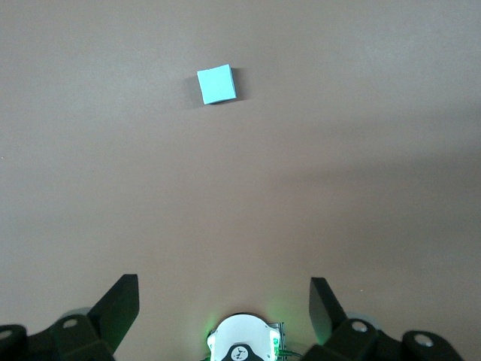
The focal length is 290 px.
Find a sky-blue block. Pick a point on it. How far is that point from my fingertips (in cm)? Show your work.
Where the fingertips would meet: pixel (224, 293), depth ≈ 16.4 cm
Sky-blue block: pixel (216, 80), depth ≈ 52.6 cm
Ahead = object depth − fingertip depth = 52.6 − 16.4 = 36.2 cm
Right of the fingertips ≈ -3.8 cm
Down from the fingertips ≈ -24.8 cm
Total distance = √(ahead² + right² + down²) = √(36.2² + (-3.8)² + (-24.8)²) = 44.0 cm
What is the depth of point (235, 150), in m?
0.62
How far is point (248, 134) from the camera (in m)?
0.61
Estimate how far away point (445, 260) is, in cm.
67.6
